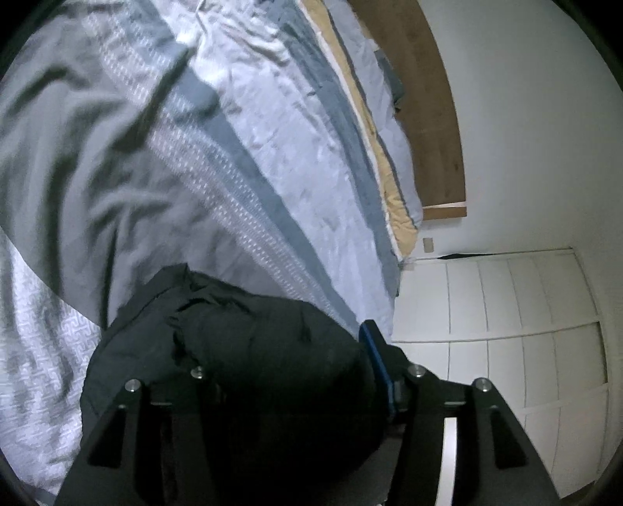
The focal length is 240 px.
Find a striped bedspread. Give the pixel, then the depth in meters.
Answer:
(272,155), 0.321 meters

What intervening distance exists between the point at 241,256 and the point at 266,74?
31.2cm

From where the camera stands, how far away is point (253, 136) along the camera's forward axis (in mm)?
285

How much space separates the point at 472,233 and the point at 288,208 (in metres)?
1.829

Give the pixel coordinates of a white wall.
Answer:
(525, 116)

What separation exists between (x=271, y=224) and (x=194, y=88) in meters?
0.203

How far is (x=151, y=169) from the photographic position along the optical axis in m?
0.165

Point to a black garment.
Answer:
(233, 343)

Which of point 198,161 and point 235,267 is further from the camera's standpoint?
point 235,267

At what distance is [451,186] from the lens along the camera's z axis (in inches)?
52.64

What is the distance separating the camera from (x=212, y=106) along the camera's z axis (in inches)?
8.64

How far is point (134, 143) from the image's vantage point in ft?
0.474

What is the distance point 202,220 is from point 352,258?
0.431m

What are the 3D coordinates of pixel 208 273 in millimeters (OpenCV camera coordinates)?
(-98, 10, 221)

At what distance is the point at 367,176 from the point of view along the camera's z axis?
2.609 ft

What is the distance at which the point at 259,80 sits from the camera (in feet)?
0.961

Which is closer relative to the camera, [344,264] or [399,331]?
[344,264]

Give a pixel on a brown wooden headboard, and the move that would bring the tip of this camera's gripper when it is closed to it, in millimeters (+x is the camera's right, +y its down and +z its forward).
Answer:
(435, 116), offset (727, -876, 911)

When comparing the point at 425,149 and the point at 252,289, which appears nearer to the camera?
the point at 252,289

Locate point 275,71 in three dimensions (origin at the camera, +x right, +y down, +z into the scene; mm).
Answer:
(-60, -345, 326)

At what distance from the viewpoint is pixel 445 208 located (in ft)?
4.785
